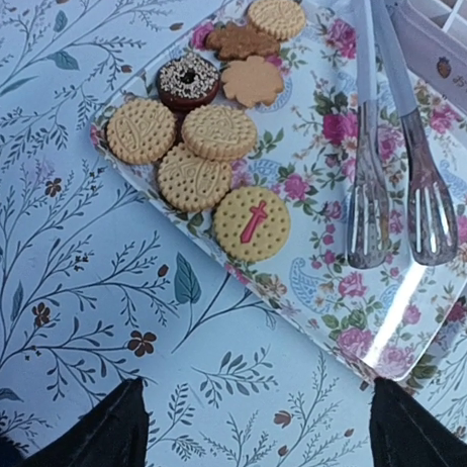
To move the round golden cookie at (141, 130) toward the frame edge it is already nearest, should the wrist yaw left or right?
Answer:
right
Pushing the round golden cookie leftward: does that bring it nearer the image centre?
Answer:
no
